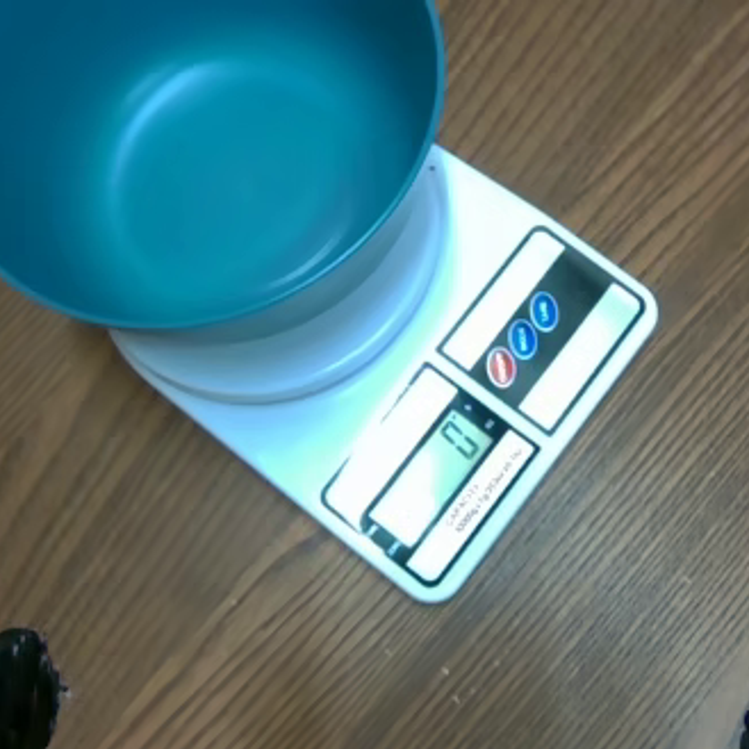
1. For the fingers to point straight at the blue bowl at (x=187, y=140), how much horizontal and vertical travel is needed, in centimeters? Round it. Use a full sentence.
For a straight-on approach to the blue bowl, shift the end effector 9cm to the left and 4cm up.
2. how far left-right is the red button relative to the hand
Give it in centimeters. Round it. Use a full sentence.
For the fingers to line up with the red button, the hand should shift 3cm to the right.
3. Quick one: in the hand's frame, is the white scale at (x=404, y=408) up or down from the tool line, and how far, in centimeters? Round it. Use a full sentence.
The TCP, moving up or down in gripper coordinates to center on the white scale at (x=404, y=408), needs to go 5cm down.
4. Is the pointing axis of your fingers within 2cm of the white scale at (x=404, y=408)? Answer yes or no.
no
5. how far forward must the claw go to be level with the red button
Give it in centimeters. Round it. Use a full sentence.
To be level with the red button, the gripper must still advance 20cm.
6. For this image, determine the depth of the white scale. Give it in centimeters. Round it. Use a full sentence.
In camera coordinates, the white scale has a depth of 28cm.
